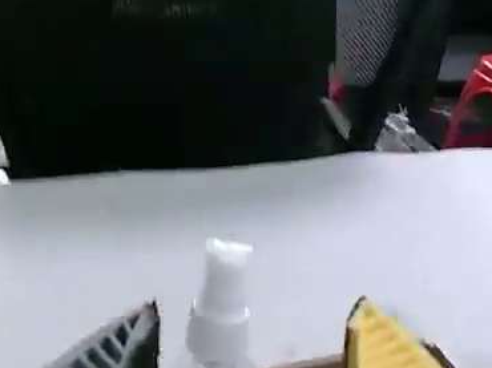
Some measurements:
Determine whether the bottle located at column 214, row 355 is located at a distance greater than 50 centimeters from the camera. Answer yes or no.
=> no
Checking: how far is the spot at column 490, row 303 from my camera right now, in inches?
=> The spot at column 490, row 303 sits about 16.1 inches away.
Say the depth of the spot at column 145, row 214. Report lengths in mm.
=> About 461 millimeters.
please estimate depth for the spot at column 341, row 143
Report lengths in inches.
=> Somewhere near 27.3 inches.
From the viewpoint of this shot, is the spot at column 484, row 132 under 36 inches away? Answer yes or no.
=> no
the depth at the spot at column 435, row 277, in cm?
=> I'd say 42.7 centimeters.
